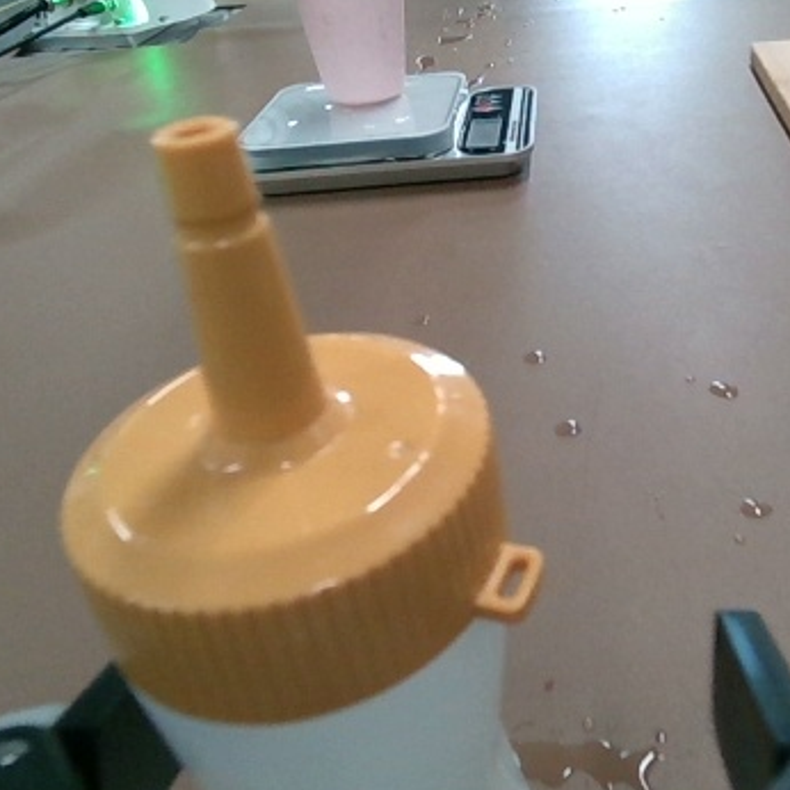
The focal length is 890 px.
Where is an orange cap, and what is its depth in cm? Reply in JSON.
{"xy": [281, 521], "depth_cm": 9.4}
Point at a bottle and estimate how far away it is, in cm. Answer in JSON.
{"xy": [373, 754], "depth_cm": 10.5}
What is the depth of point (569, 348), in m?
0.406
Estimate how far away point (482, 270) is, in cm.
47.7
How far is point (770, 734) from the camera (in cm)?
11.6
